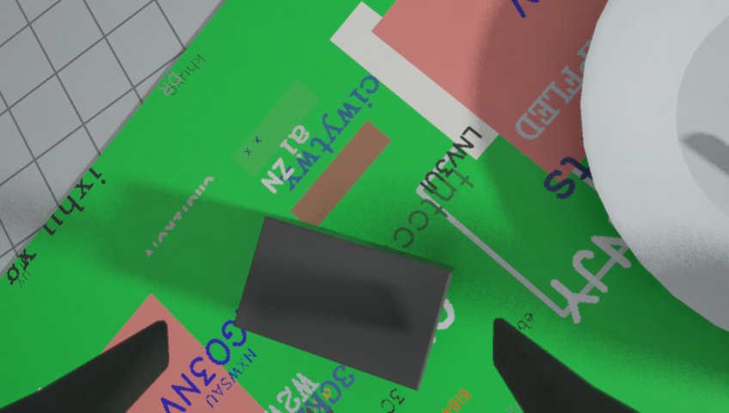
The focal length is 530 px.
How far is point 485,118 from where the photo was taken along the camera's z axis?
218mm

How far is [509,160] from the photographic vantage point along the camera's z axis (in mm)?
215

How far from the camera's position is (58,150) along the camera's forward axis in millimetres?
256

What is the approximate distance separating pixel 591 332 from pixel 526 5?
134 millimetres

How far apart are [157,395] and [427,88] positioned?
0.590 ft

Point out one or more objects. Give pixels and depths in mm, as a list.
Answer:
- box (345, 299): 177 mm

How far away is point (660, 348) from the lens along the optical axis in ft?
0.654

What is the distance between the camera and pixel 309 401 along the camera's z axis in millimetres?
223

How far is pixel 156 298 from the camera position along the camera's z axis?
0.784 ft

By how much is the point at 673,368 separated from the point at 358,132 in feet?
0.503

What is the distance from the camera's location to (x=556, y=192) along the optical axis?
210 millimetres

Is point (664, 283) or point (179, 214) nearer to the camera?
point (664, 283)

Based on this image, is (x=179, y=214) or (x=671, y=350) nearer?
(x=671, y=350)

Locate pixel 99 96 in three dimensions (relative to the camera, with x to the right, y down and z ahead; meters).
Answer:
(-0.128, -0.053, 0.254)

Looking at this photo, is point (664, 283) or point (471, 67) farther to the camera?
point (471, 67)

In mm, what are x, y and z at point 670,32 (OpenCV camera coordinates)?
(115, -65, 198)

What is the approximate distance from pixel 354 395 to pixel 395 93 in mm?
128

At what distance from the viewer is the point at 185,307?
0.236m
